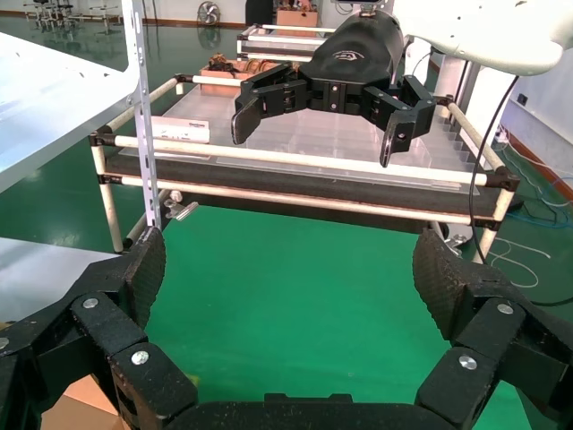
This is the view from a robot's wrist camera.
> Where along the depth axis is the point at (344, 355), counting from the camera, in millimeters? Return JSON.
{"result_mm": 549}
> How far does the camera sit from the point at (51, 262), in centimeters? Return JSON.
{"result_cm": 79.8}
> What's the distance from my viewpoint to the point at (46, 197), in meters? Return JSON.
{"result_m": 2.213}
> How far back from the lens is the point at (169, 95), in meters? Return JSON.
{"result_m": 1.786}
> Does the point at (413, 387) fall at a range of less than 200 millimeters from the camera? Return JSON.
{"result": false}
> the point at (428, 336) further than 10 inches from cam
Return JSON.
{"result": true}
